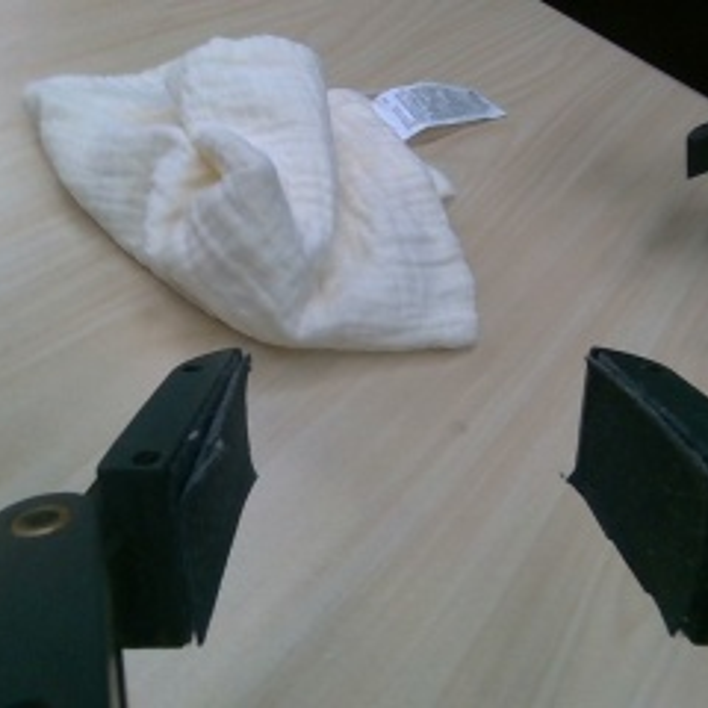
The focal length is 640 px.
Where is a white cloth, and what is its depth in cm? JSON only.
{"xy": [237, 169], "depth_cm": 19.9}
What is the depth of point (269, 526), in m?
0.192
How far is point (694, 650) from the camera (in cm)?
20.2
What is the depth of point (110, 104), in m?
0.257
